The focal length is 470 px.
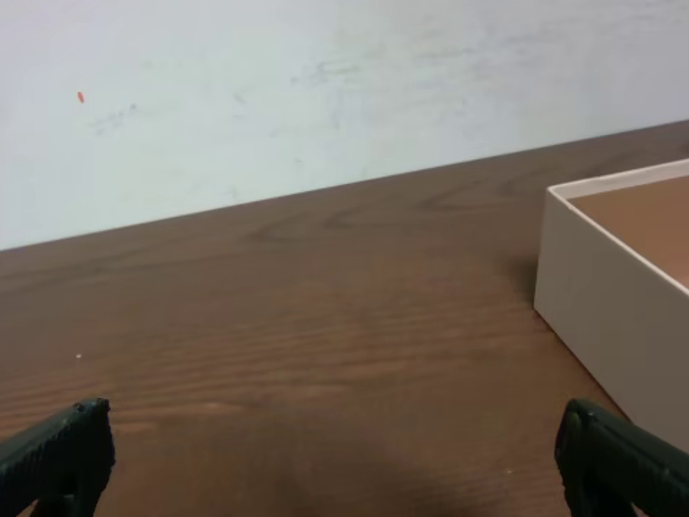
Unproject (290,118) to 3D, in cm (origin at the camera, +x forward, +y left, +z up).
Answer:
(55.4, 6.5, 16.7)

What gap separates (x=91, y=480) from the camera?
0.285 ft

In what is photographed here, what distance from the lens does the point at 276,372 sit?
13.43 inches

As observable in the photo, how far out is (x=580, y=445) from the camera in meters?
0.093

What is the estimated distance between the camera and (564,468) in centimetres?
9.8

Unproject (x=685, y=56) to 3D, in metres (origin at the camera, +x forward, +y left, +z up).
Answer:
(0.593, -0.425, 0.252)

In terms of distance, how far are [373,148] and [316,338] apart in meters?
0.306

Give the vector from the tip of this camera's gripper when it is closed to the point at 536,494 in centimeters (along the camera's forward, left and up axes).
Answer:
(14.8, -10.3, -8.8)

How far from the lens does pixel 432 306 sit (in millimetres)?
381

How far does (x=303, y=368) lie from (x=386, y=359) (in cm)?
6.1

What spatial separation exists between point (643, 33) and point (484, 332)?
46.9 centimetres

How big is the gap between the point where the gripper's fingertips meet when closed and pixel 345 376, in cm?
23.9

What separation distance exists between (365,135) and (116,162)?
0.303m

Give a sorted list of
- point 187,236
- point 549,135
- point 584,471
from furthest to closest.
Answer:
point 549,135 → point 187,236 → point 584,471

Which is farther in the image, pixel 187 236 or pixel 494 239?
pixel 187 236

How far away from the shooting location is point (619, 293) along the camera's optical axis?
25.7 centimetres

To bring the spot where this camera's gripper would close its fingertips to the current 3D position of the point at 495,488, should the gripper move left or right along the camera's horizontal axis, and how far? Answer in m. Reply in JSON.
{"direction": "right", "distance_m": 0.084}

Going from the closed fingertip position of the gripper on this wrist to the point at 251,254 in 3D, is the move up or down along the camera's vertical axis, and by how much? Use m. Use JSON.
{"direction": "up", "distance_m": 0.038}

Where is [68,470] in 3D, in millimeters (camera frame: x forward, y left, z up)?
(80, 49, -37)

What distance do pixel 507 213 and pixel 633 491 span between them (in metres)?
0.443

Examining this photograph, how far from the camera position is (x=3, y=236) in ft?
1.882

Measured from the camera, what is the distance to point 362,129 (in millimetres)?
575

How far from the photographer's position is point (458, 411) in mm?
293

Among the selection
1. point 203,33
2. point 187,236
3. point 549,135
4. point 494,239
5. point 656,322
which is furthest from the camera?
point 549,135

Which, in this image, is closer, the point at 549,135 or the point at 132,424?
the point at 132,424

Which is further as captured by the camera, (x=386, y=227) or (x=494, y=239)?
(x=386, y=227)

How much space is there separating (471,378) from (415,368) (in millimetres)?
38
